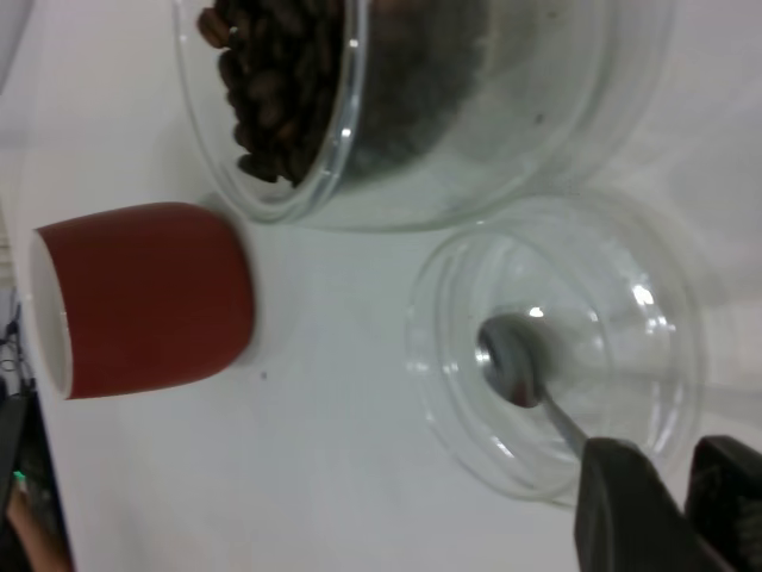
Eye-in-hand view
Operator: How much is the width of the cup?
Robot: 4.4 inches.
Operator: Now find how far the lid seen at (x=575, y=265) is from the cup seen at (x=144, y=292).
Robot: 7.7 inches.
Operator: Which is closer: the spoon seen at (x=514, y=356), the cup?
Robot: The spoon.
